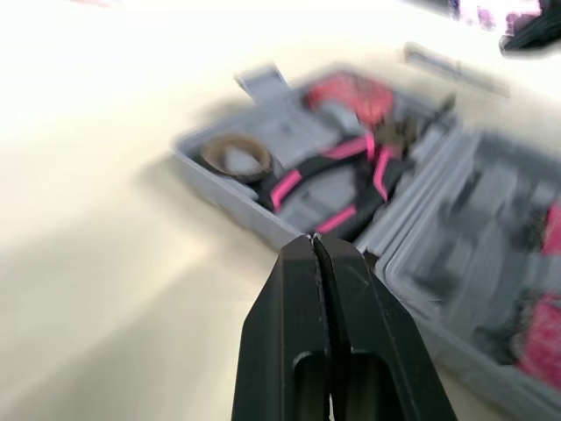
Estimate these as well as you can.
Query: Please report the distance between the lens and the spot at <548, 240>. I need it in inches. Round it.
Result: About 7in
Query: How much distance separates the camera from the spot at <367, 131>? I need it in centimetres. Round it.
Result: About 22cm
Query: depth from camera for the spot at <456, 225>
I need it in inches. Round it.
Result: About 7in
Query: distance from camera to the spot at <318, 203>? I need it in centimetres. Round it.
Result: About 18cm
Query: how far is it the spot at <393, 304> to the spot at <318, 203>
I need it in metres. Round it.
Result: About 0.11m
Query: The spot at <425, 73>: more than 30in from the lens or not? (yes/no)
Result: No
